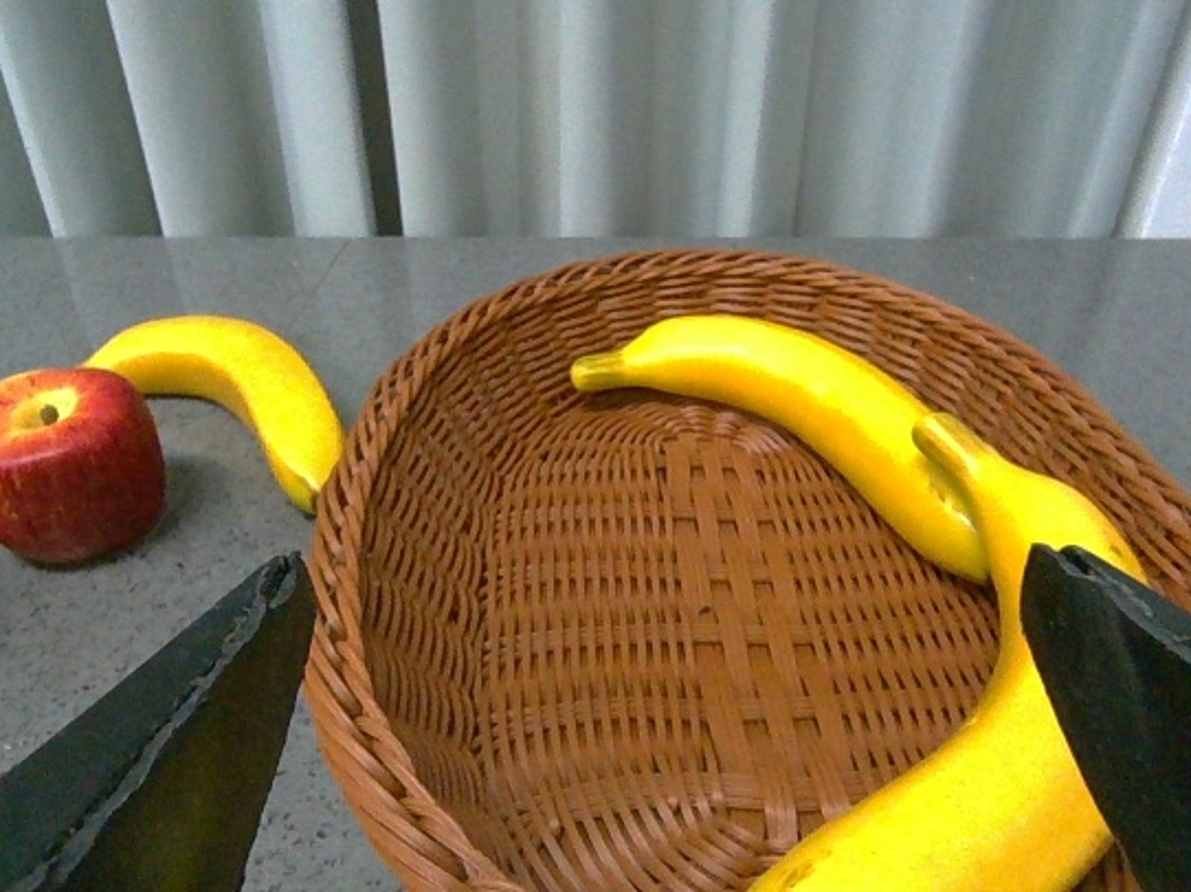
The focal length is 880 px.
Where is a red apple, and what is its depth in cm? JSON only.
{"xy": [56, 451], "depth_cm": 30.5}
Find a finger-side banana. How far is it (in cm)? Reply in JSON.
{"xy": [783, 374], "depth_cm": 36.6}
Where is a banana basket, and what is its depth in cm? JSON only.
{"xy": [627, 644], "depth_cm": 28.3}
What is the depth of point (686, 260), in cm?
41.5
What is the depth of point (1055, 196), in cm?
63.4
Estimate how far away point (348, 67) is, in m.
0.581
